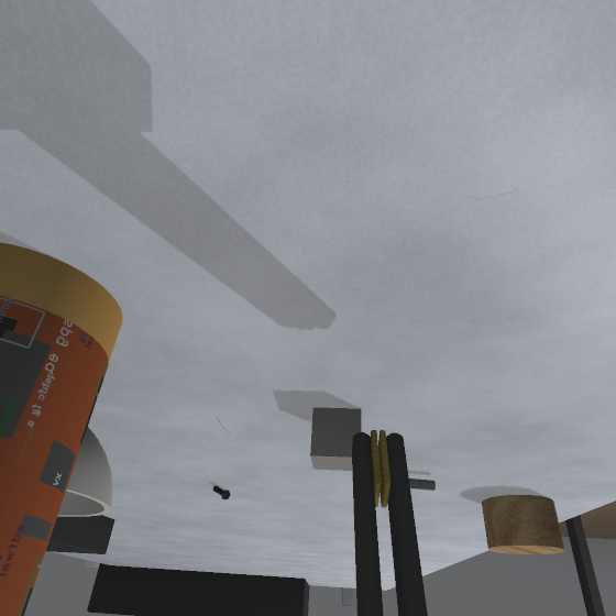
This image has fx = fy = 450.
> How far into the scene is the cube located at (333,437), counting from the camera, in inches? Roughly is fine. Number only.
7
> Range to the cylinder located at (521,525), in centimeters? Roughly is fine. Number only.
29
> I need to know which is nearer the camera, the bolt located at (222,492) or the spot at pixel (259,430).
spot at pixel (259,430)
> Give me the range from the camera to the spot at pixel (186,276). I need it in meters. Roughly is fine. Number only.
0.12
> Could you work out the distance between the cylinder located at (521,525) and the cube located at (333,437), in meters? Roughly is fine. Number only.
0.19
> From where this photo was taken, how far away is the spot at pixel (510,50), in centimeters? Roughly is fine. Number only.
7
